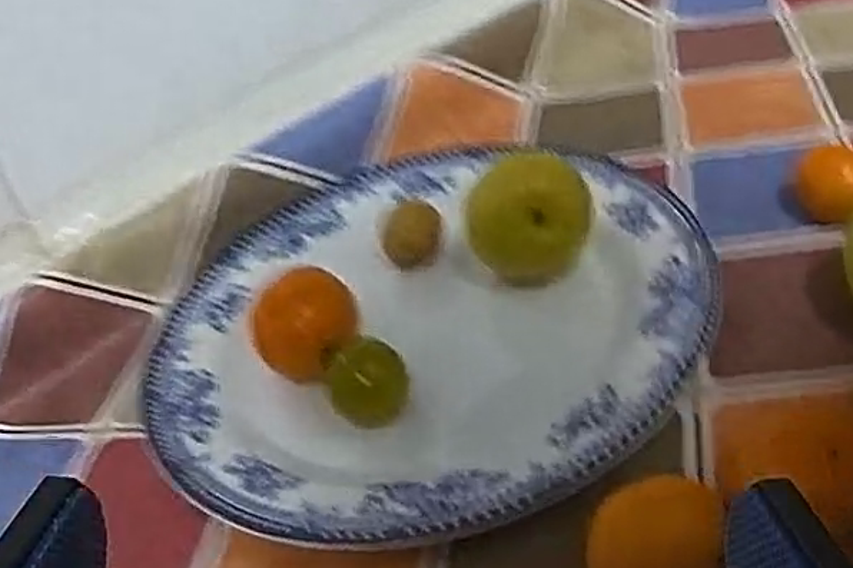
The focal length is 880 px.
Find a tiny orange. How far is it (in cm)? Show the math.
Pixel: (308, 314)
Edge pixels: (267, 364), (336, 278)
Span in the image = sqrt((336 - 267)^2 + (364 - 278)^2) = 110 px
Physical span: about 4.0 cm
Distance from the camera = focal length * physical span / span in the image = 880 * 4.0 / 110 = 32.0 cm
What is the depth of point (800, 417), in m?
0.21
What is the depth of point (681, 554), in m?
0.20
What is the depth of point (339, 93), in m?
0.44
